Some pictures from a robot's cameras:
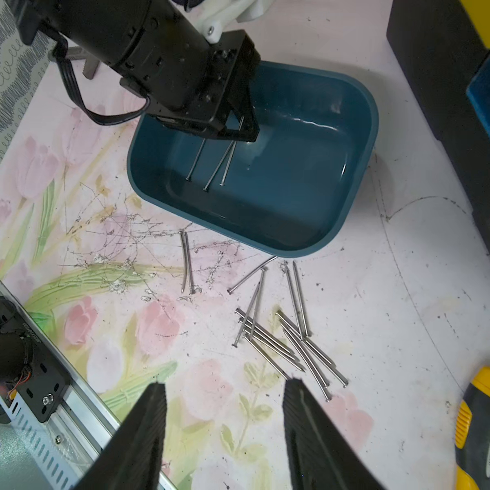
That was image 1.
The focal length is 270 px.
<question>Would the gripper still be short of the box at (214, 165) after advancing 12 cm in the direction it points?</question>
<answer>Yes</answer>
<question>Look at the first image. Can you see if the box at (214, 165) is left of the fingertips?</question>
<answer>Yes</answer>
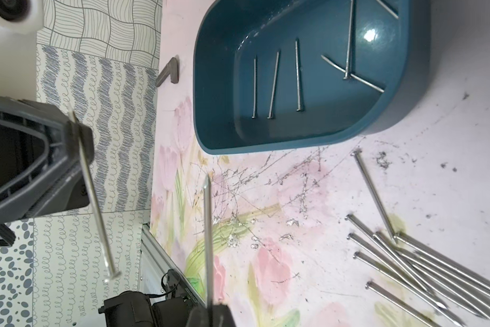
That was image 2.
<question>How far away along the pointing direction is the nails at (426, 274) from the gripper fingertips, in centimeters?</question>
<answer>7.6 cm</answer>
